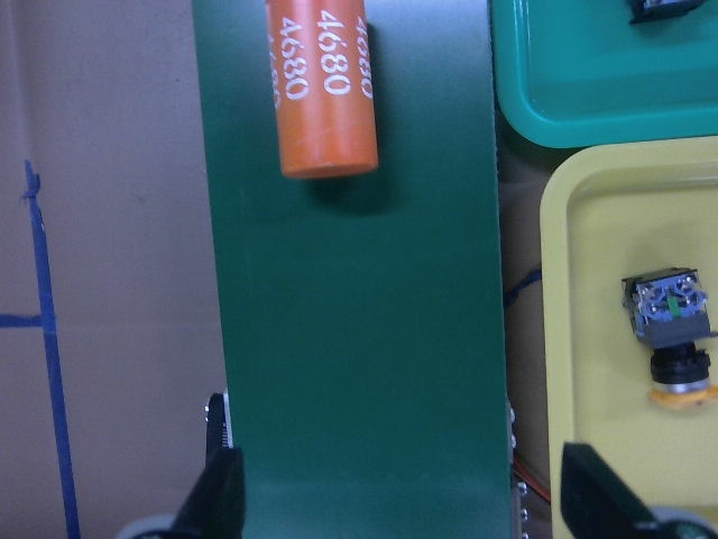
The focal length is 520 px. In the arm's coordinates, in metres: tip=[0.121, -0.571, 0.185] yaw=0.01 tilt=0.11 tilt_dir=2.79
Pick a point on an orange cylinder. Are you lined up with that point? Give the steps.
Orange cylinder: at (322, 89)
Where the gripper would land: (407, 370)
Offset right in the picture ≈ -0.033 m
Offset up in the picture ≈ 0.131 m
Picture right, in the arm's axes = (cos(yaw), sin(yaw)) = (cos(0.01), sin(0.01)) = (1.000, 0.010)
Picture up, in the arm's axes = (-sin(yaw), cos(yaw)) = (-0.010, 1.000)
Move = offset right × picture right + offset up × picture up = -0.033 × (1.000, 0.010) + 0.131 × (-0.010, 1.000) = (-0.034, 0.131) m
Goal = tip + move = (0.121, -0.571) + (-0.034, 0.131) = (0.087, -0.440) m
Distance to move = √((-0.034)² + 0.131²) = 0.135 m
Lined up (within 0.02 m)? 0.135 ≥ 0.02, so no
